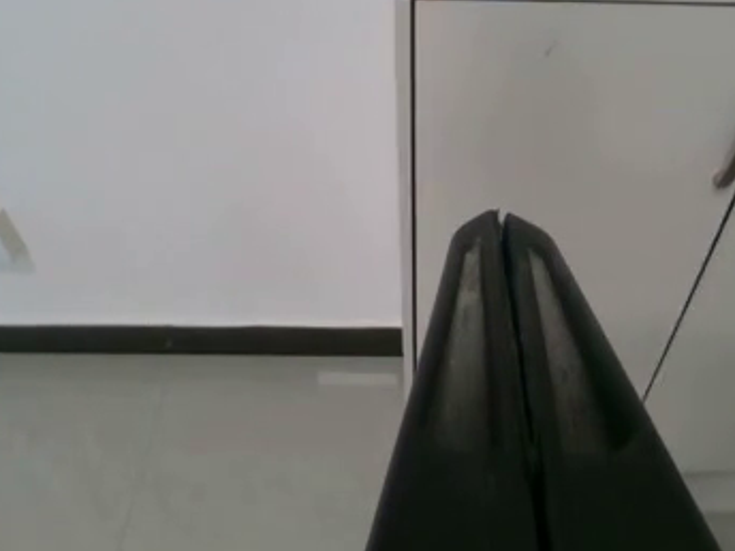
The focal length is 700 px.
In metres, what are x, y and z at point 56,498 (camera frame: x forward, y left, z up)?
(1.010, 0.420, -0.304)

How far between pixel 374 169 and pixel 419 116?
402mm

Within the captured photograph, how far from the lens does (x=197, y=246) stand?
965mm

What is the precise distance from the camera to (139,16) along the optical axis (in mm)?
724

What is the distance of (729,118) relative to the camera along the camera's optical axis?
1.446 feet

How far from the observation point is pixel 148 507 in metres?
0.992

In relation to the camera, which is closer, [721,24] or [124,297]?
[721,24]

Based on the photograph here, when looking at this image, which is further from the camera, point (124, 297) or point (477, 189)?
point (124, 297)

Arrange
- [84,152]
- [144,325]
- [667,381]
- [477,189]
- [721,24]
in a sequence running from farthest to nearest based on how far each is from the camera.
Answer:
1. [144,325]
2. [84,152]
3. [667,381]
4. [477,189]
5. [721,24]

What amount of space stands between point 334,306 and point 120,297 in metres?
0.306

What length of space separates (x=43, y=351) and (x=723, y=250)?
100.6 centimetres

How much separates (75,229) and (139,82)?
264mm

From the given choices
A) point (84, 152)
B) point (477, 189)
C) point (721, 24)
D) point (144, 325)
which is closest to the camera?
point (721, 24)

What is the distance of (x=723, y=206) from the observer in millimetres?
501

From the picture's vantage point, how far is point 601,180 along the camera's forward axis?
48.4cm

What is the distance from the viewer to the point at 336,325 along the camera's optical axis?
1.076 m

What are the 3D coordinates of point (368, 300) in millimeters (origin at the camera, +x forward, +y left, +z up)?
(1027, -4, -34)

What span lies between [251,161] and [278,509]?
0.471 m

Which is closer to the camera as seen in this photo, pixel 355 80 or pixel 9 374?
pixel 355 80

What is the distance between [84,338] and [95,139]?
39.0 cm

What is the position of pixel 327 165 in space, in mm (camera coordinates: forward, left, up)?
(844, 45, 132)

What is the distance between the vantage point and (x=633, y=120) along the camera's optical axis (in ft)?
1.458

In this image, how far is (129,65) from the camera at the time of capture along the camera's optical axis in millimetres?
767
